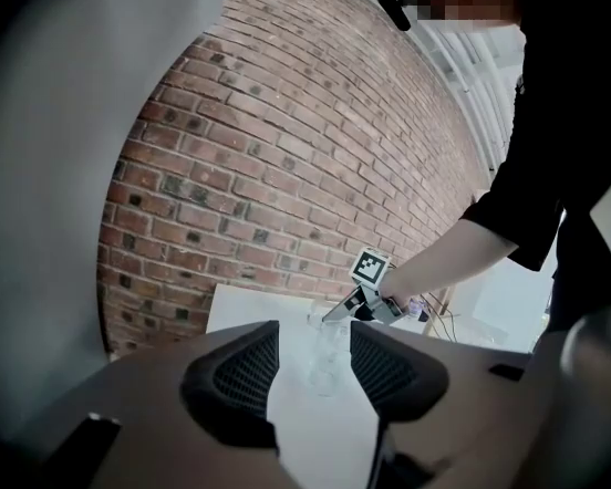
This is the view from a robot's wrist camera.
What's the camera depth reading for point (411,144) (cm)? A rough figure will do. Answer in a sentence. I'd estimate 69cm.
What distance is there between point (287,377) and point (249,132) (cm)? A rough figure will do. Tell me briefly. 58cm or so.
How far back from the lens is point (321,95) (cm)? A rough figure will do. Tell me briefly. About 47cm from the camera.
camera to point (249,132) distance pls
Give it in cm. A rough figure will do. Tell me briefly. About 42cm.
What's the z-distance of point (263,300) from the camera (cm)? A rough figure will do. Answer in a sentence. It's roughly 47cm from the lens.
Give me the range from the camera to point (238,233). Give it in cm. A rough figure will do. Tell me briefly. Roughly 46cm.
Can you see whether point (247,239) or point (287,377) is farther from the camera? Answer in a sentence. Point (247,239) is the more distant one.
